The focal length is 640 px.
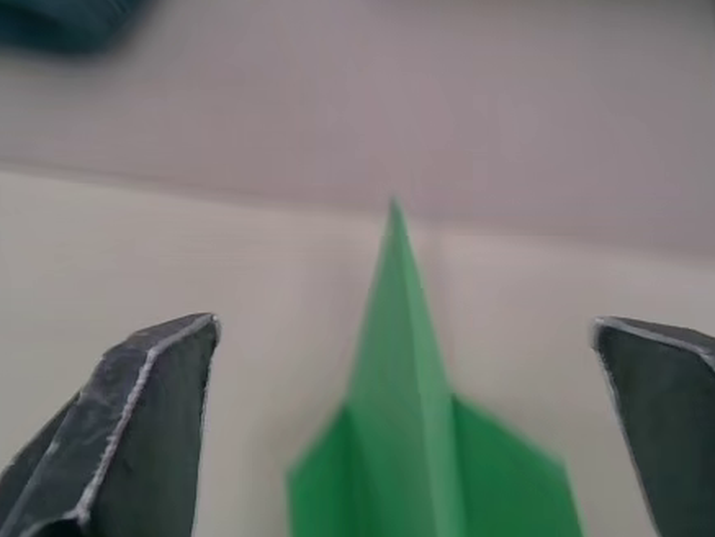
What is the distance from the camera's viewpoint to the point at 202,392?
97 millimetres

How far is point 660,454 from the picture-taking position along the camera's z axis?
83 mm

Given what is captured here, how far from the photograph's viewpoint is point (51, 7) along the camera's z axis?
0.840ft

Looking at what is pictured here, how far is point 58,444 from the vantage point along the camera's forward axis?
0.210 feet

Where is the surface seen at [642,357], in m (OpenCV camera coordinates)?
(0.040, 0.013, 0.089)

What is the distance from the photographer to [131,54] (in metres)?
0.27

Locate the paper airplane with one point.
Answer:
(422, 491)

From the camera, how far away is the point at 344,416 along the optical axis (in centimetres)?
17.9

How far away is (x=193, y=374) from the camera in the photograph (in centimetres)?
9.1

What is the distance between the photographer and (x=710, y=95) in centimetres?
26.1
